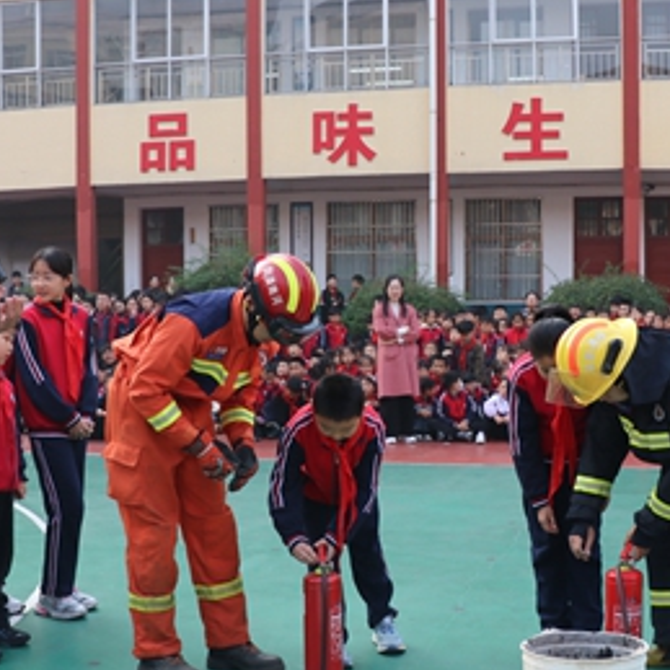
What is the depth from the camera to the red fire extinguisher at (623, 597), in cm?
549.6
